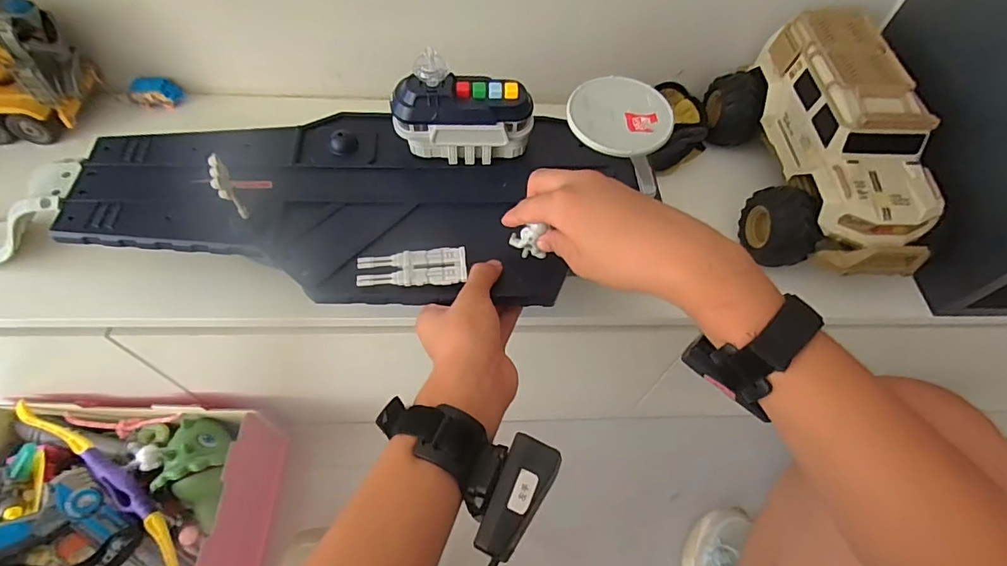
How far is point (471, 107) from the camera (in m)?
0.437
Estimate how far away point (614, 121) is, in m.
0.402
